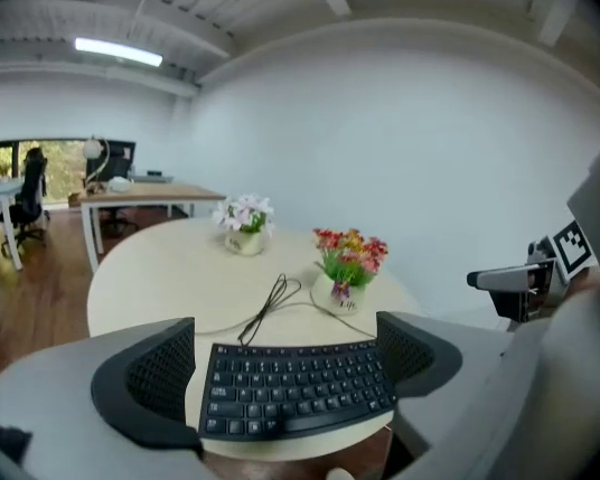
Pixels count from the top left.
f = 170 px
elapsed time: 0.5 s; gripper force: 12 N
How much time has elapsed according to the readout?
The elapsed time is 0.5 s.
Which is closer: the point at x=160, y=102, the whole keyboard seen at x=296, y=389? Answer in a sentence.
The whole keyboard seen at x=296, y=389 is closer to the camera.
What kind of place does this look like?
An office-like room with desks
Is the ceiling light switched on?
Yes, it's on.
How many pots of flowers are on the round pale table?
Two
